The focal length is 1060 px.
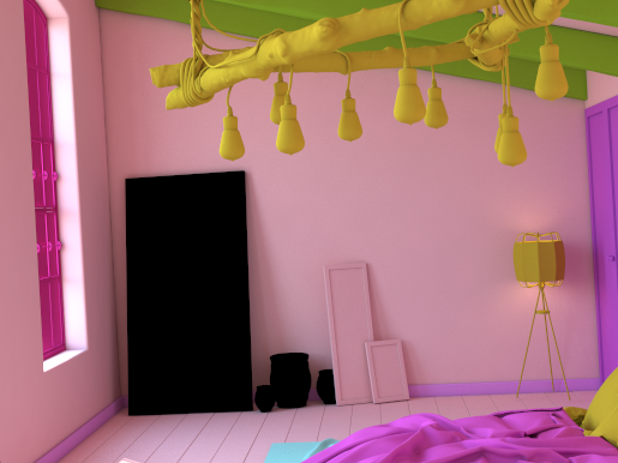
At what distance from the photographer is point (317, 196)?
10.0 meters

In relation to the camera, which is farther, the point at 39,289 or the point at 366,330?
the point at 366,330

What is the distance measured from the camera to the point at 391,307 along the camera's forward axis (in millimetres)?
10007

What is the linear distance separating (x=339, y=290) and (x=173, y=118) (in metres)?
2.27

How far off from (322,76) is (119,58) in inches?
77.0

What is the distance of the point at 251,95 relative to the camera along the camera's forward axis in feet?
32.9

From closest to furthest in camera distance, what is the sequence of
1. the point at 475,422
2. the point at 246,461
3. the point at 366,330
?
the point at 475,422
the point at 246,461
the point at 366,330

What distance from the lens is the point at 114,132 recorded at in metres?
10.1

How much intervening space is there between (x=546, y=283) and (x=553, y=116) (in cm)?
155

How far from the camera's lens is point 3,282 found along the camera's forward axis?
23.3 feet

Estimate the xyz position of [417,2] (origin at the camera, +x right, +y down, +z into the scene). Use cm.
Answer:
(34, -72, 333)

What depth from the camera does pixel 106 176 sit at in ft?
33.0

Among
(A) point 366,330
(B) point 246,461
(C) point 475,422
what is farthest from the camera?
(A) point 366,330

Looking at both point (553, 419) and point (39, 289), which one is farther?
point (39, 289)

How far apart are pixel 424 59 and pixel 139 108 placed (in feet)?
19.8

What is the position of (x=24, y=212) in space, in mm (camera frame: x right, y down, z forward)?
(-2064, -135, 7631)

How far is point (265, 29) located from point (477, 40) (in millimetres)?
6372

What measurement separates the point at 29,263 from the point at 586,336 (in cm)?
514

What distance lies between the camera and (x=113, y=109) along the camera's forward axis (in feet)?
33.2

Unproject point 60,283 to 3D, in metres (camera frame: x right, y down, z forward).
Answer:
(-2.15, 0.45, 9.11)

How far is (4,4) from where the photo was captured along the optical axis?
741 centimetres

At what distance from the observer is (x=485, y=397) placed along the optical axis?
9818 mm

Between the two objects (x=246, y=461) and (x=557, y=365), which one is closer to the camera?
(x=246, y=461)
